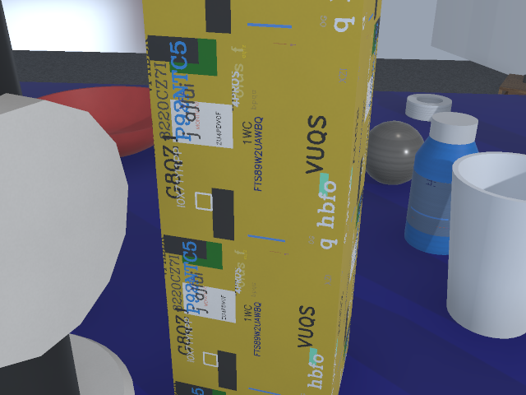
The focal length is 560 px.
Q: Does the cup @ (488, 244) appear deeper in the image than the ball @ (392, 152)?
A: nope
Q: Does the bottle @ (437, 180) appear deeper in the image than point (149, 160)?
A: nope
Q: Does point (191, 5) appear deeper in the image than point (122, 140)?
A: nope
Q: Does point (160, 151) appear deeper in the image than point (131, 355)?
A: nope
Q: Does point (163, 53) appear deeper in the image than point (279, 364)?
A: nope
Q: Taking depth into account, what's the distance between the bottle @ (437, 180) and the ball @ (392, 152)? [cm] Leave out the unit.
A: 9.8
